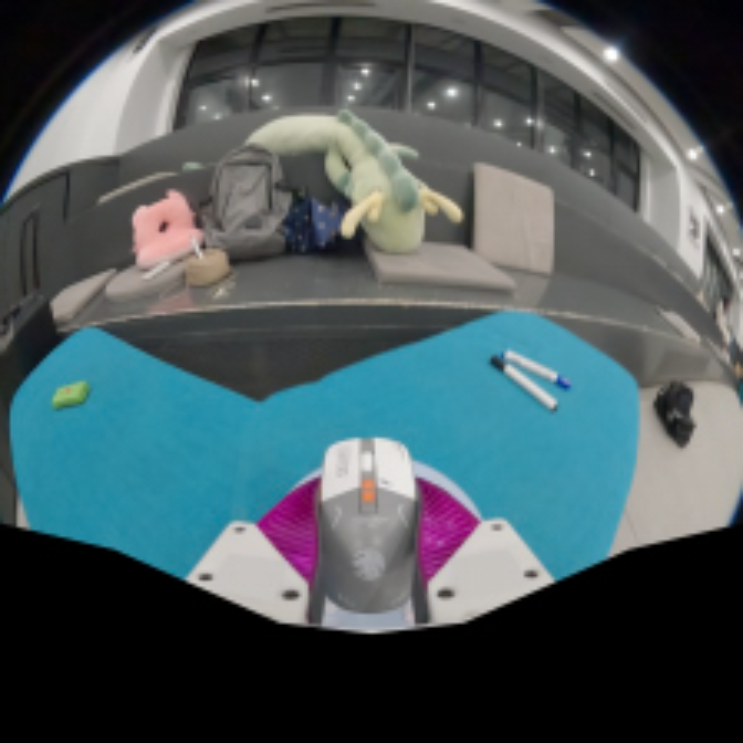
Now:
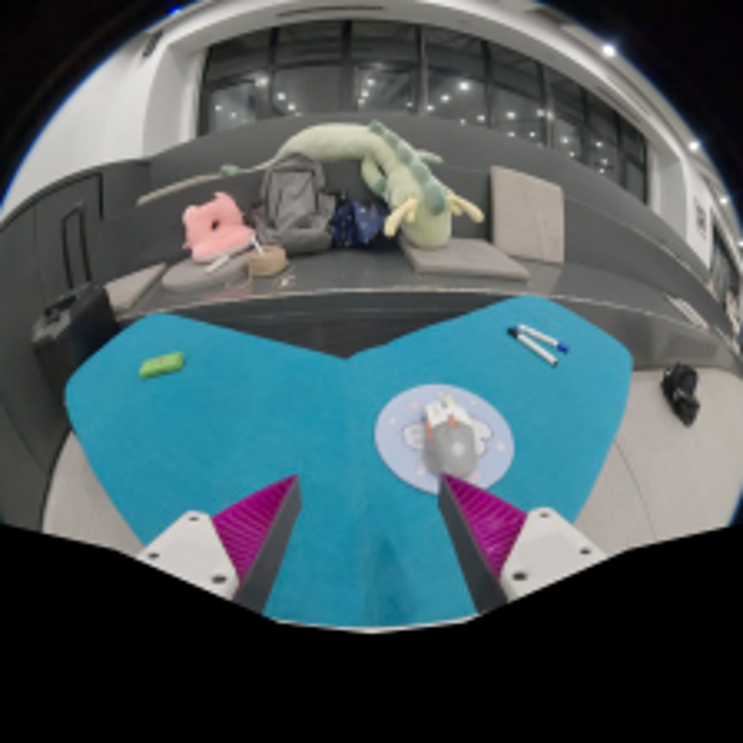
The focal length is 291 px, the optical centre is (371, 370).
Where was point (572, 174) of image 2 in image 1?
[561, 178]
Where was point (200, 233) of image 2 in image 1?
[147, 236]
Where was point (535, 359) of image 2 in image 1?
[528, 402]
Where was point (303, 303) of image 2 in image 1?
[235, 318]
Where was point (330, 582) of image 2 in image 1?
out of view
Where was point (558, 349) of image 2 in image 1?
[558, 386]
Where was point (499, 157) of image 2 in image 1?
[484, 156]
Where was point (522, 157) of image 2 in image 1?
[509, 159]
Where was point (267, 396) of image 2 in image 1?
[153, 455]
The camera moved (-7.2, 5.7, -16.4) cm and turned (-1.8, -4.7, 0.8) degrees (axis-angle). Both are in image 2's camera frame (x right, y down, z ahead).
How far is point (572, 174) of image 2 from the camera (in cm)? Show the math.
In image 1: (561, 178)
Lens distortion: too large to triangulate
Estimated depth ~ 139.5 cm
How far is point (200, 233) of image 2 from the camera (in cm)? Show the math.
In image 1: (147, 236)
Lens distortion: too large to triangulate
Estimated depth ~ 97.2 cm
